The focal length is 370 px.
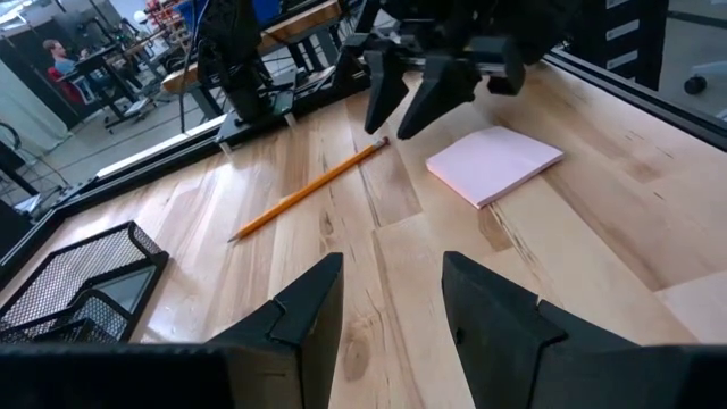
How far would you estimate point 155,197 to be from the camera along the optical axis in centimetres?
53.4

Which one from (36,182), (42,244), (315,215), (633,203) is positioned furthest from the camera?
(36,182)

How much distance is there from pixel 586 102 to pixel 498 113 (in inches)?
2.97

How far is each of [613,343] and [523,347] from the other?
0.045 ft

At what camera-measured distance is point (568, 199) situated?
247 mm

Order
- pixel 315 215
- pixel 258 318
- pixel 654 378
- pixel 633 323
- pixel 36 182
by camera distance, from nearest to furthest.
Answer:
pixel 654 378 < pixel 258 318 < pixel 633 323 < pixel 315 215 < pixel 36 182

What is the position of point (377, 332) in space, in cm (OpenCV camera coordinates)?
(0.7, 7.6, 22.6)

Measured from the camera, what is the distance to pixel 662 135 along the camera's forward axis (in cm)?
25.7

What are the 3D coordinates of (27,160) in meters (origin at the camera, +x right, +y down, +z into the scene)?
(-3.727, -0.516, 4.015)

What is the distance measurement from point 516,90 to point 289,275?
24.0 cm

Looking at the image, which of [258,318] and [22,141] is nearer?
[258,318]

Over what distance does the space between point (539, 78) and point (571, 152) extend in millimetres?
138

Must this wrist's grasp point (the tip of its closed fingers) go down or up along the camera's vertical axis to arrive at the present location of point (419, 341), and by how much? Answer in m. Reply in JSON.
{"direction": "down", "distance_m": 0.058}

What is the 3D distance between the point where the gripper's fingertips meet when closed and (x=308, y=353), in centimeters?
5.2

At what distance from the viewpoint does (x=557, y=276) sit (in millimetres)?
209

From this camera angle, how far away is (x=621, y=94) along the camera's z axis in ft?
1.007

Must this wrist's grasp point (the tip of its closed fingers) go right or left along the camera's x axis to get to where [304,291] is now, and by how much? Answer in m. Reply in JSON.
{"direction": "left", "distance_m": 0.023}

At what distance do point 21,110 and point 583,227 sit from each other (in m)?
5.738

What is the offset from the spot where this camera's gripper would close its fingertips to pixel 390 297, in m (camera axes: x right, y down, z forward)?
(0.006, 0.040, 0.133)

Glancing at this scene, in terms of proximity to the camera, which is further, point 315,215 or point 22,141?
point 22,141

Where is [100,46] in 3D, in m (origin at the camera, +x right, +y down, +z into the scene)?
(-3.328, -2.025, 4.564)

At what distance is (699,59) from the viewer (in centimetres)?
169.2

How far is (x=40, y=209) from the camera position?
3.279 meters

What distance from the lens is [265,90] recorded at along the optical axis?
56.0 cm

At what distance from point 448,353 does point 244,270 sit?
19.6cm

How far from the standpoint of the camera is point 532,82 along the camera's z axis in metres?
0.381
